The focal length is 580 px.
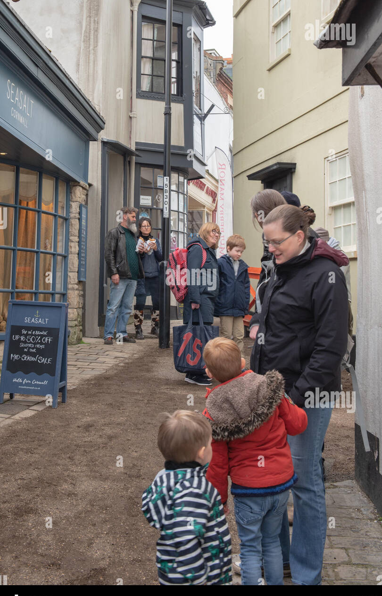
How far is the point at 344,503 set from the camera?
12.8 ft

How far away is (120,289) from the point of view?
33.2 ft

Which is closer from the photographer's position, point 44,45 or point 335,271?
point 335,271

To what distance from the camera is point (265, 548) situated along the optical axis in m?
2.53

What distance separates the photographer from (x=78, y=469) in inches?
166

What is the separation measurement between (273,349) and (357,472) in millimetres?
1992

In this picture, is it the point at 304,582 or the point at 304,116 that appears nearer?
the point at 304,582

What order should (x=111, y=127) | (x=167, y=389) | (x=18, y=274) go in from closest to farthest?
1. (x=167, y=389)
2. (x=18, y=274)
3. (x=111, y=127)

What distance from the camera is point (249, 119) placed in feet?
43.2

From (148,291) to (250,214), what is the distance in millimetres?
3068

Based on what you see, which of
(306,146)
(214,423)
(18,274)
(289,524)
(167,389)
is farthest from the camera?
(306,146)

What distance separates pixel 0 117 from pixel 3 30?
0.93 metres

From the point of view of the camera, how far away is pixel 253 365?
9.62ft

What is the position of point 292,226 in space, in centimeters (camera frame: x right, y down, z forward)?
(47, -33, 270)

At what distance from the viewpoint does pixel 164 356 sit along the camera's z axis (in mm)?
9482

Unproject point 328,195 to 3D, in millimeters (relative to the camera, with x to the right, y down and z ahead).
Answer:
(2208, -1645, 9426)

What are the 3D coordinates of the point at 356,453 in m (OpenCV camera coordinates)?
(1.21, 1.14, 4.27)

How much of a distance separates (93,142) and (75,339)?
4.15 m

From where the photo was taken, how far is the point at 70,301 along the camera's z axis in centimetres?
1017

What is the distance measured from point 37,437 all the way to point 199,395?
2.40 m

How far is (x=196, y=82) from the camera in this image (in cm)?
1600

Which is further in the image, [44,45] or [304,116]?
[304,116]

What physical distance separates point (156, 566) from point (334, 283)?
1.67 metres
